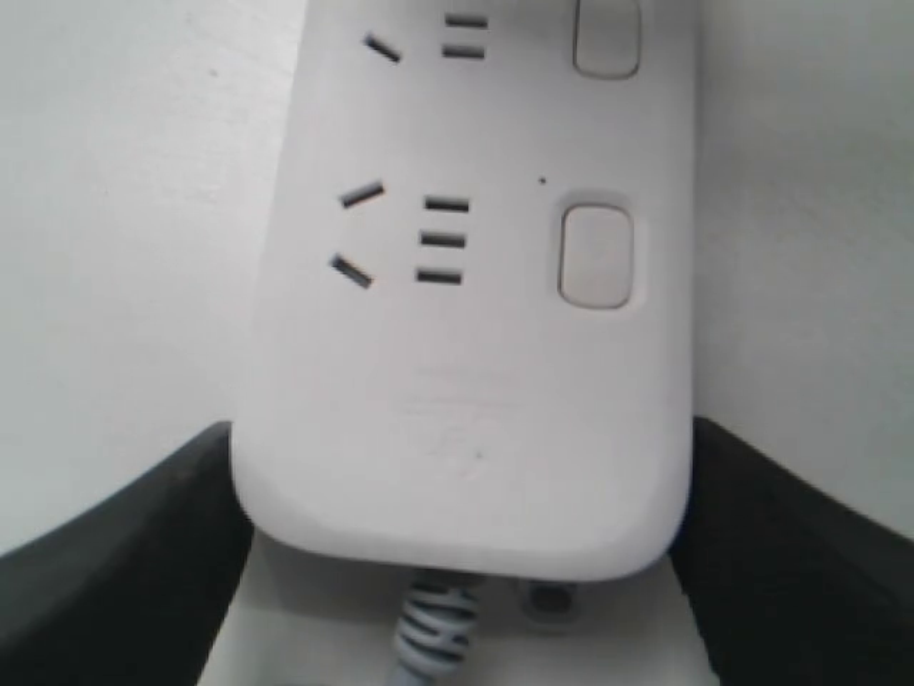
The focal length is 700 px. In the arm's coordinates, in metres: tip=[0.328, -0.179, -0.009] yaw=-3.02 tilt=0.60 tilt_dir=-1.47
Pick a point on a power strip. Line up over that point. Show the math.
Power strip: at (457, 330)
Where the gripper would land: (464, 498)
Gap right in the picture ≈ -0.002 m
Gap up in the picture ≈ 0.026 m
Picture right, in the arm's axes = (cos(yaw), sin(yaw)) = (cos(-3.02), sin(-3.02)) = (-0.993, -0.121)
Picture up, in the arm's axes = (-sin(yaw), cos(yaw)) = (0.121, -0.993)
Move = gap right × picture right + gap up × picture up = -0.002 × (-0.993, -0.121) + 0.026 × (0.121, -0.993) = (0.005, -0.026) m
Target = tip + move = (0.328, -0.179) + (0.005, -0.026) = (0.333, -0.205) m
Length of the move = √(0.005² + (-0.026)²) = 0.026 m
Lined up to begin with (within 0.02 m)? 0.026 ≥ 0.02, so no
